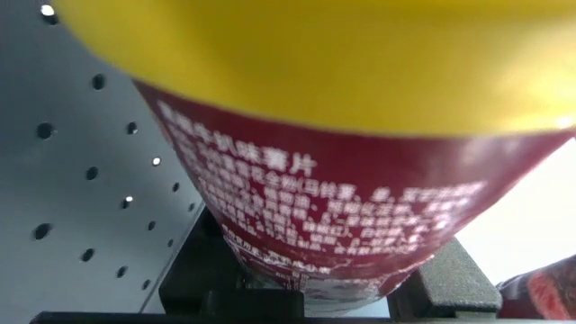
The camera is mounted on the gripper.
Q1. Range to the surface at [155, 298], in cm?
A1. 17.1 centimetres.

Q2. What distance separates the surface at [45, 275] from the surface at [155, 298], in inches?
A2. 3.1 inches.

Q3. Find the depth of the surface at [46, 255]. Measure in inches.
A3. 4.0 inches.

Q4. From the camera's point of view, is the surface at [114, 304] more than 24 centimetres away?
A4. No.

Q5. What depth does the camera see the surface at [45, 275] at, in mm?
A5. 102 millimetres.

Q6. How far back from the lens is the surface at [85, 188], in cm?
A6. 10.9 centimetres.

